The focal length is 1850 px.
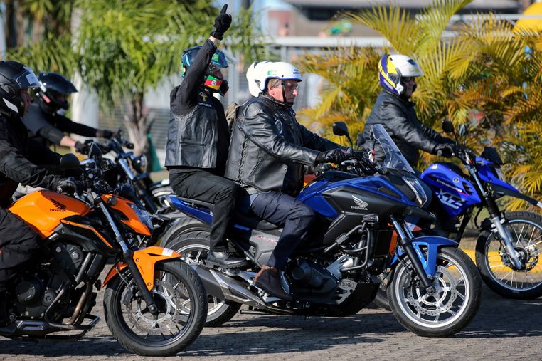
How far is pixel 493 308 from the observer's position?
15.8 metres

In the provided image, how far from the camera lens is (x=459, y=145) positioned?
16436 millimetres

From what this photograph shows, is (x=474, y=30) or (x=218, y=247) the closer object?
(x=218, y=247)

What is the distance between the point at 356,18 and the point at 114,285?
11947mm

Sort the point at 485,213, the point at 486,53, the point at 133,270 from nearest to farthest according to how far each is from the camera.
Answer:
the point at 133,270
the point at 486,53
the point at 485,213

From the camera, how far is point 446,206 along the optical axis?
16468mm

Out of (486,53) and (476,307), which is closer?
(476,307)

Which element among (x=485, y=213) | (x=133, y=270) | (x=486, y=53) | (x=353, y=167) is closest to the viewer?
(x=133, y=270)

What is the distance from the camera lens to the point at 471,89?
22.0 m

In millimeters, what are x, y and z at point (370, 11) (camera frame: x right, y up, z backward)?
(1314, 2233, -24559)

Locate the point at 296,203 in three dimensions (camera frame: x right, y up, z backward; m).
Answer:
(0.18, -0.17, -13.15)

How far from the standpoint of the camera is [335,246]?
1317 cm

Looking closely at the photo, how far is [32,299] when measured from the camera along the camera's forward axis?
11.8m

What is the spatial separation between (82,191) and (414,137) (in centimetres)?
557

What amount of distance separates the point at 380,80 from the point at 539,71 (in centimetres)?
463

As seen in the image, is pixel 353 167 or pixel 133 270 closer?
pixel 133 270

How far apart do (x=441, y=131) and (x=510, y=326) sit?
322 inches

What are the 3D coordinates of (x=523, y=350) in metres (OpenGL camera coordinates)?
(1.73, -1.16, -12.66)

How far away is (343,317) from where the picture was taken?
14376 millimetres

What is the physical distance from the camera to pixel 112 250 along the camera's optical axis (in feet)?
39.1

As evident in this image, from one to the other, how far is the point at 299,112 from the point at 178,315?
12292mm

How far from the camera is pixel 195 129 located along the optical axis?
1377cm

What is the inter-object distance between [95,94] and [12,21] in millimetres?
43195
